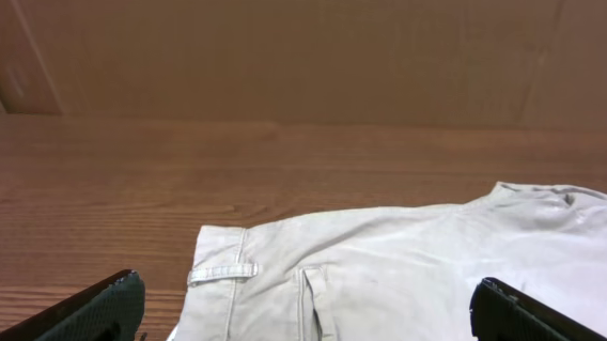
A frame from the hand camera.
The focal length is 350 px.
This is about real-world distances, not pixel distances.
(1) Can you measure pixel (x=553, y=153) to pixel (x=512, y=40)? Reply in plain English.
Solution: Pixel (x=512, y=40) lies at a distance from pixel (x=553, y=153) of about 18.7 cm.
(2) Ranking pixel (x=512, y=40) and pixel (x=510, y=304) by distance from the camera, which comes out farther? Reply in plain English.
Solution: Of pixel (x=512, y=40) and pixel (x=510, y=304), the camera is farther from pixel (x=512, y=40).
(3) Quick one: depth of pixel (x=606, y=15)? Reply in plain English.
Solution: The range from the camera to pixel (x=606, y=15) is 50.5 cm.
